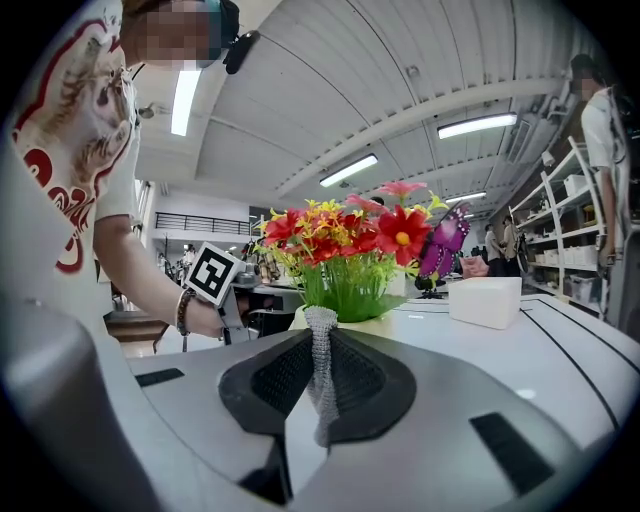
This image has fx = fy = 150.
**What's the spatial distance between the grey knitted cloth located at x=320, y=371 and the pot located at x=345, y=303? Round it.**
6 centimetres or so.

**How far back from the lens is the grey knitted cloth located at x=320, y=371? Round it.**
It's roughly 10 centimetres from the lens.

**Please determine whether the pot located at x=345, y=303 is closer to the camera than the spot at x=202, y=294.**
yep

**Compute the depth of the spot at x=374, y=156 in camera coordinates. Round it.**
I'd estimate 206 centimetres.

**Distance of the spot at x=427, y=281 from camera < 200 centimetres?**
nope

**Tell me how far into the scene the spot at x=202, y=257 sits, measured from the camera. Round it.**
19 centimetres from the camera.

